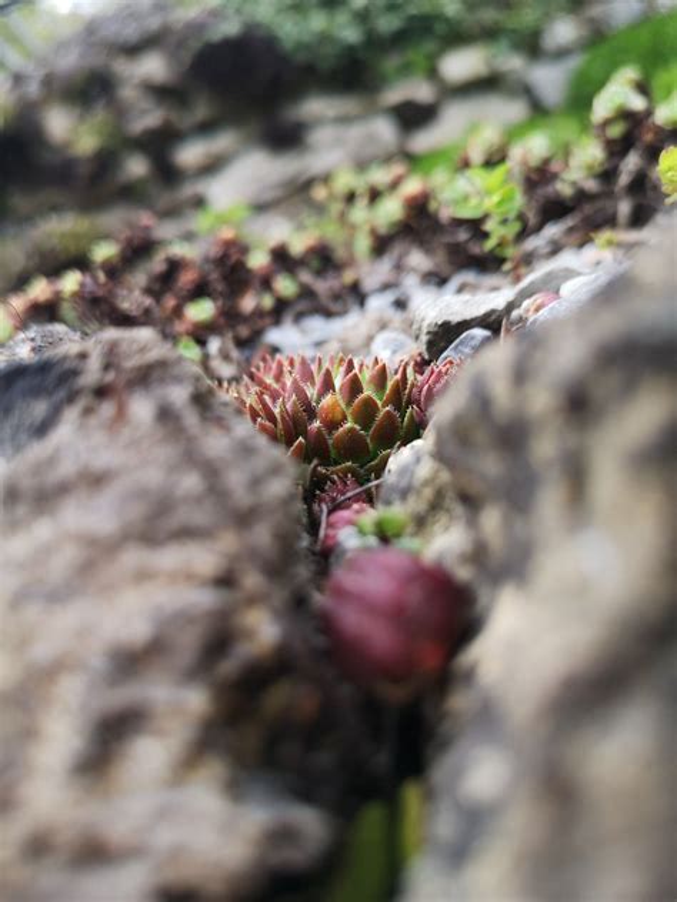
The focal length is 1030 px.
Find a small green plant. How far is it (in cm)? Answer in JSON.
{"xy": [487, 204], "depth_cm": 50.0}
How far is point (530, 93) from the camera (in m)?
0.96
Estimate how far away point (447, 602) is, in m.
0.25
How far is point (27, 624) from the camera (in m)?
0.24
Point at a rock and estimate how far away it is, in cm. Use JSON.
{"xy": [300, 161], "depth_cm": 98.3}
